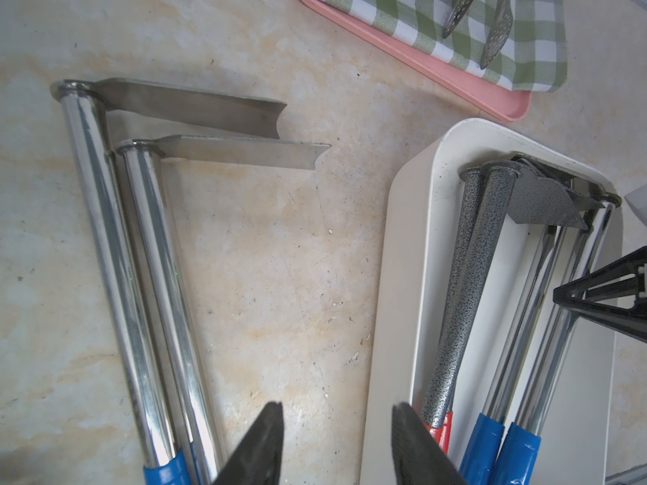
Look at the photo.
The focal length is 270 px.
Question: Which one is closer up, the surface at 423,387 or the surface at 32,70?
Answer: The surface at 32,70, it seems.

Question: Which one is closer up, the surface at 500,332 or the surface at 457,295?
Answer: The surface at 457,295, it seems.

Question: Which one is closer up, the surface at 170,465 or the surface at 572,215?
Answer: The surface at 170,465, it seems.

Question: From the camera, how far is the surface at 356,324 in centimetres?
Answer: I'd say 26.0 centimetres.

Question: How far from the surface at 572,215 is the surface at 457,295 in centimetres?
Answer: roughly 13.9 centimetres

